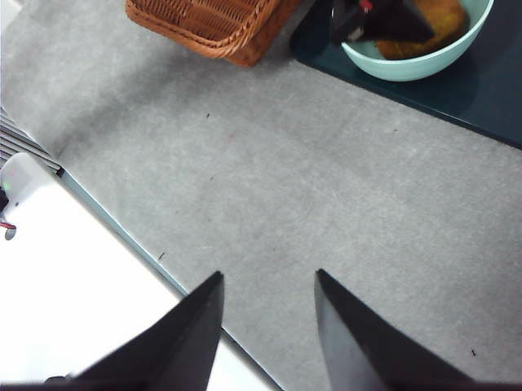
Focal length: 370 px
In its own frame, the gripper should go toward the bowl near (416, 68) by 4.5 in to the right and 2.3 in up.
In its own frame, the gripper should go toward the brown wicker basket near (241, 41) by 0.9 in to the left and 3.2 in up.
The remaining forward travel before the fingers are even with the brown wicker basket is 10.2 in.
The fingertips would draw even with the bowl after a forward move of 7.6 in.
